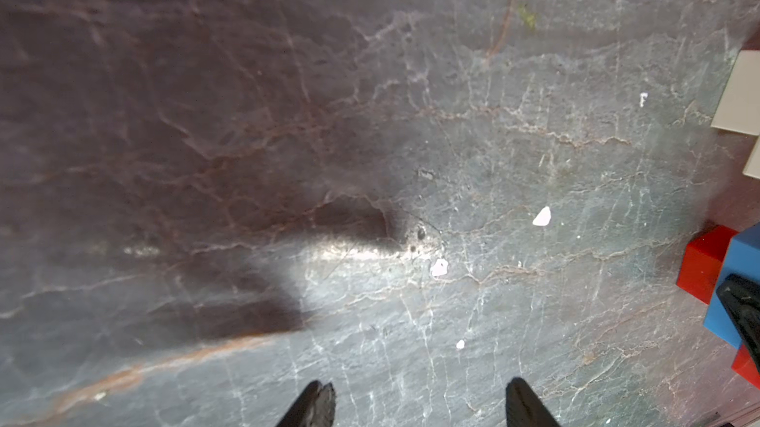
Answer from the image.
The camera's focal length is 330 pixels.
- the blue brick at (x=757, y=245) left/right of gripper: Right.
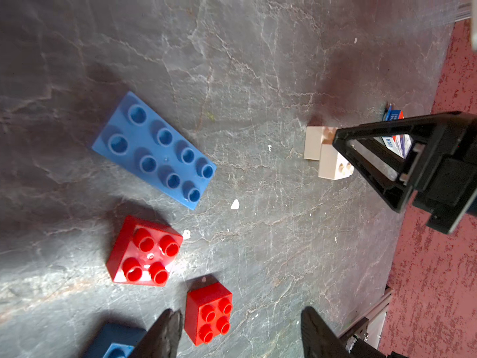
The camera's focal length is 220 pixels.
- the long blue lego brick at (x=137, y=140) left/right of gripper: Left.
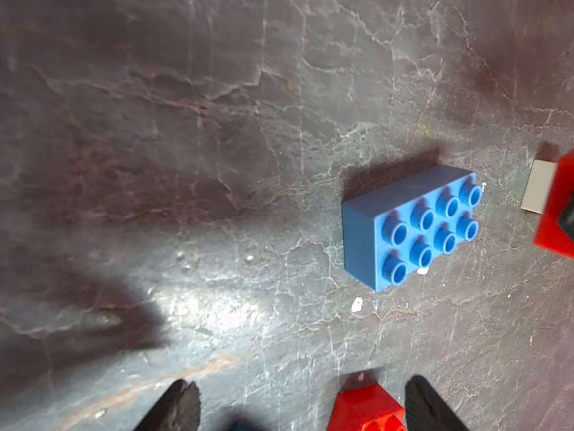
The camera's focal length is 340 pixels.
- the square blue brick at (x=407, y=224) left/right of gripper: Right.
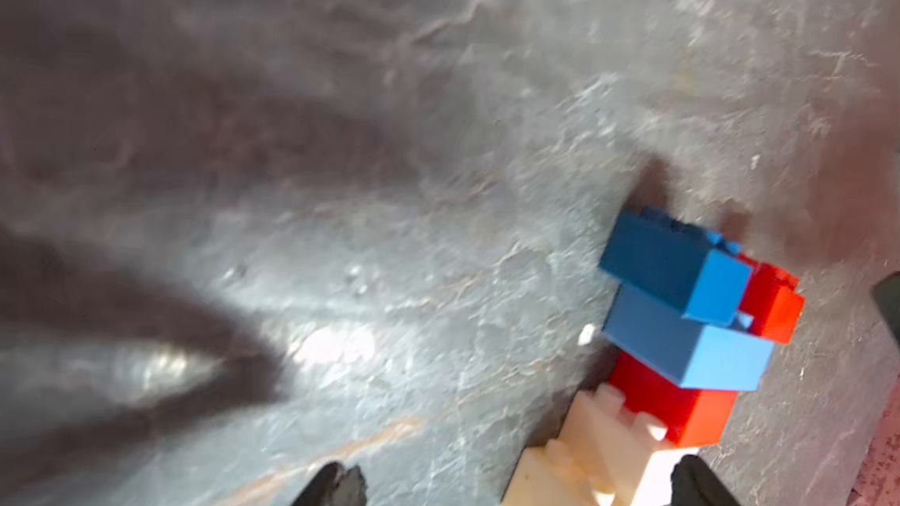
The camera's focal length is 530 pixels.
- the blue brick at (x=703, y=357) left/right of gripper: Right.
